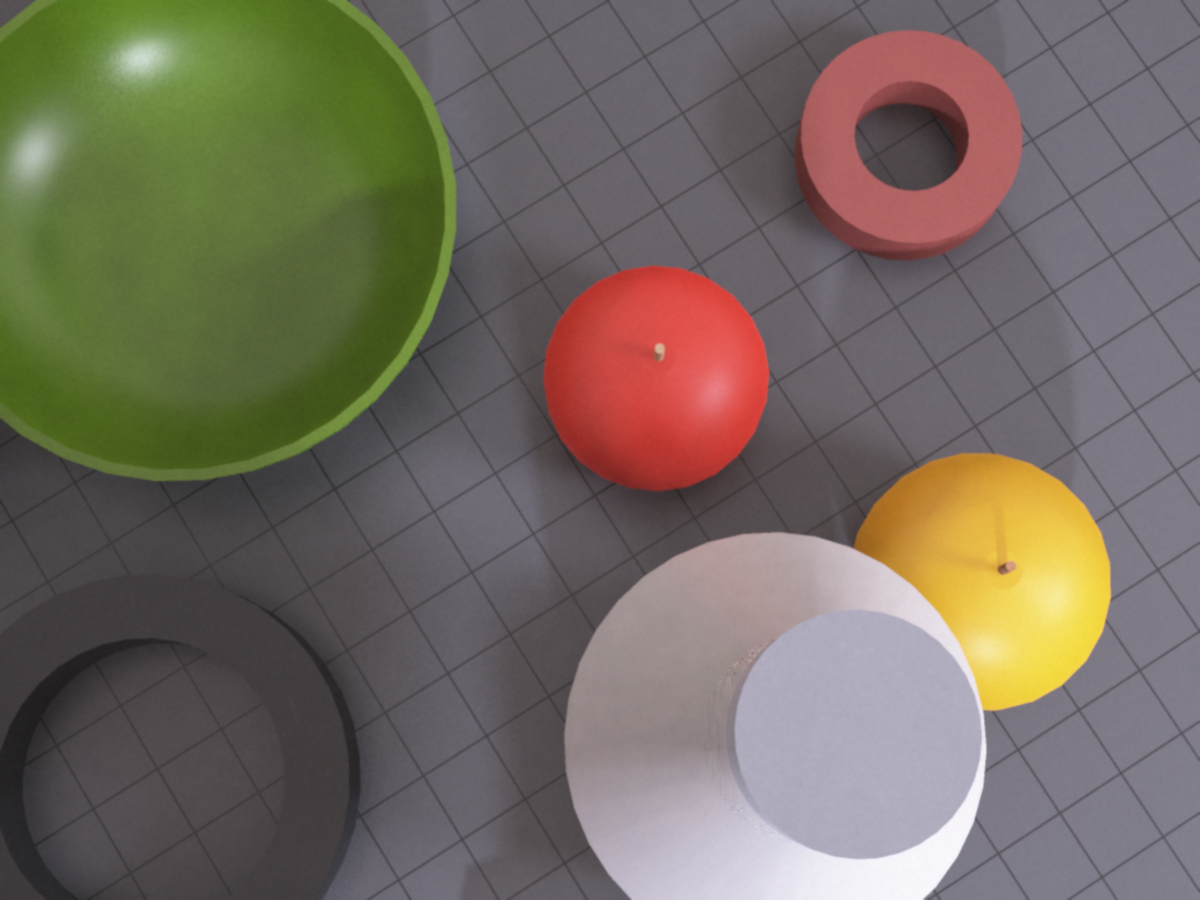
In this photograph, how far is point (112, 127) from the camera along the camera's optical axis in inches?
21.69

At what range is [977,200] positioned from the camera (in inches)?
21.07

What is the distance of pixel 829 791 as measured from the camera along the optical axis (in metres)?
0.232

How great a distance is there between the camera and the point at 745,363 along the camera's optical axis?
499 mm

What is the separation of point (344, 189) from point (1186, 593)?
263mm

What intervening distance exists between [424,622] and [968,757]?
0.318 meters

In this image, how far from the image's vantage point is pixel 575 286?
55.1cm

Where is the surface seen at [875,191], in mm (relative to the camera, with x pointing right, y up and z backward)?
(77, 72, -536)

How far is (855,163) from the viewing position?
53.7 cm

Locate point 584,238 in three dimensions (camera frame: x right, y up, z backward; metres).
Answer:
(-0.004, 0.061, -0.553)

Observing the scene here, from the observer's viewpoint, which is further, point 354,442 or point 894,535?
point 354,442

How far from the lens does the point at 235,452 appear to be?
0.520 meters

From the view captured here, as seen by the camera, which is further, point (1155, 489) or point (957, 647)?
point (1155, 489)

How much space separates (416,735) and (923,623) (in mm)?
227

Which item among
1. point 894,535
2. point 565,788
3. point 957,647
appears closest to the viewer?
point 957,647

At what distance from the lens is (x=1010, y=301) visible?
21.66 inches

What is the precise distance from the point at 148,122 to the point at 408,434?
11.8 cm
